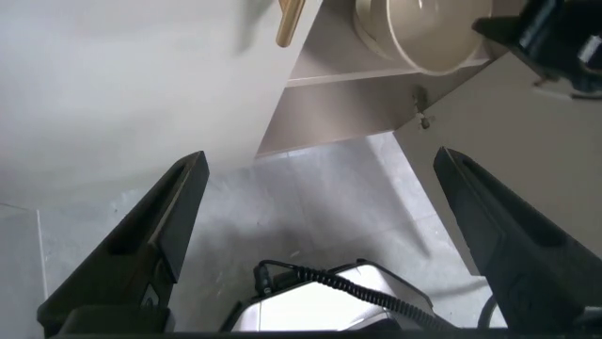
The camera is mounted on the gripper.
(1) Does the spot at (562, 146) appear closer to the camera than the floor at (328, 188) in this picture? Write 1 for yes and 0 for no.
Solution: 1
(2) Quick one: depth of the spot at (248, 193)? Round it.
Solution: Around 73 centimetres
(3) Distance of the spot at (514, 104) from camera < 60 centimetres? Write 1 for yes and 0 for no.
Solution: 1
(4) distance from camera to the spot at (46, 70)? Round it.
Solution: Around 20 centimetres
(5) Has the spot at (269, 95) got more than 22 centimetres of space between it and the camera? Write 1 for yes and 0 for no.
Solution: 1
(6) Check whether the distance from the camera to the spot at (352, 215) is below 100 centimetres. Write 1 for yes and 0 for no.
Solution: 1
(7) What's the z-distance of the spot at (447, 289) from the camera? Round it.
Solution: Around 82 centimetres
